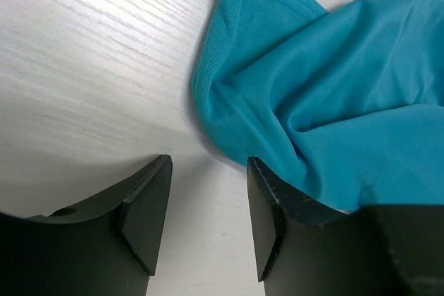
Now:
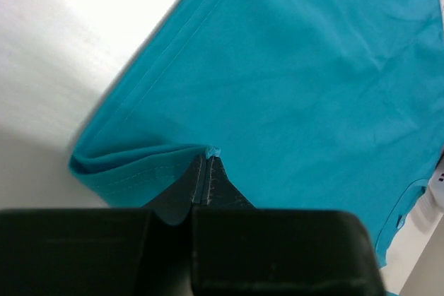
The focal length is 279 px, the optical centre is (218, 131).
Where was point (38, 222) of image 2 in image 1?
on the gripper
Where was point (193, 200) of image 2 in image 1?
on the gripper
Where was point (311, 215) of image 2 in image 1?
on the gripper
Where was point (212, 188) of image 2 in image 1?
on the gripper
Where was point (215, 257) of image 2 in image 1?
on the gripper
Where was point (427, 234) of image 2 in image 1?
out of view
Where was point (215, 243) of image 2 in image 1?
on the gripper
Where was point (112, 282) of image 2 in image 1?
on the gripper
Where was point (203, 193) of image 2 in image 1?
on the gripper
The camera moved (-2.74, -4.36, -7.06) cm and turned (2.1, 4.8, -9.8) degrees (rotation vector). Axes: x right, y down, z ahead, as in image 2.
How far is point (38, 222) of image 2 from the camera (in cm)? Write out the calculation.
In image 1: it moves with the camera, so can't triangulate
Depth ≈ 3.3 cm
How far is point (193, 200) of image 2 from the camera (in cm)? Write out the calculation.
In image 1: it moves with the camera, so can't triangulate
Depth ≈ 8.6 cm
